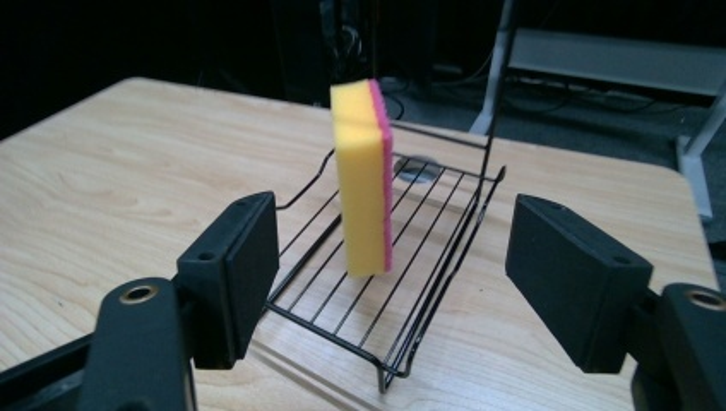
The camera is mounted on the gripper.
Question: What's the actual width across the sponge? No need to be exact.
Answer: 0.03 meters.

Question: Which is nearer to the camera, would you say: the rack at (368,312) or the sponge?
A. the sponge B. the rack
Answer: A.

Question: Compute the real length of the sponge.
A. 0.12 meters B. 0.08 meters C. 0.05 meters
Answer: A.

